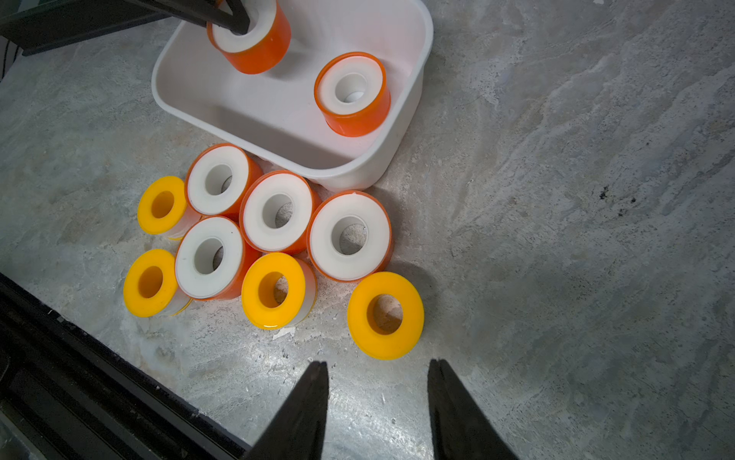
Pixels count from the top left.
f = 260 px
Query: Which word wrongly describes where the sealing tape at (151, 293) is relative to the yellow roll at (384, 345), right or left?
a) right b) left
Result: a)
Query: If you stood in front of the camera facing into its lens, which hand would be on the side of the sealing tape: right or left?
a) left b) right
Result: b)
